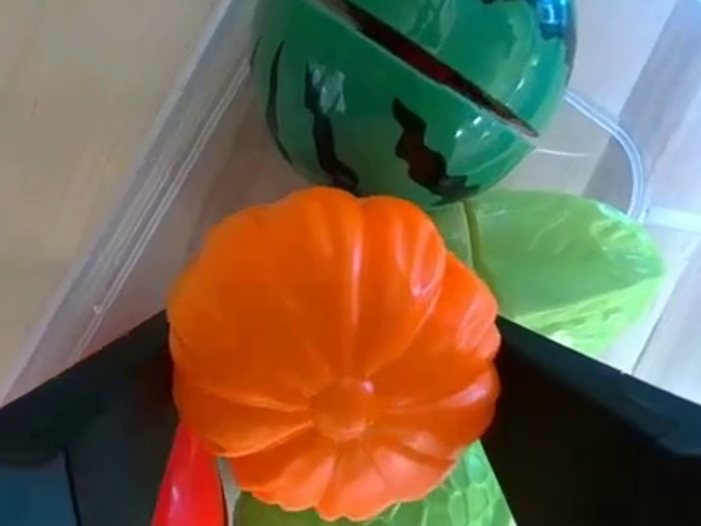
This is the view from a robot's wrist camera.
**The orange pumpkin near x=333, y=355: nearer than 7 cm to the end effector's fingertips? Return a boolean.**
true

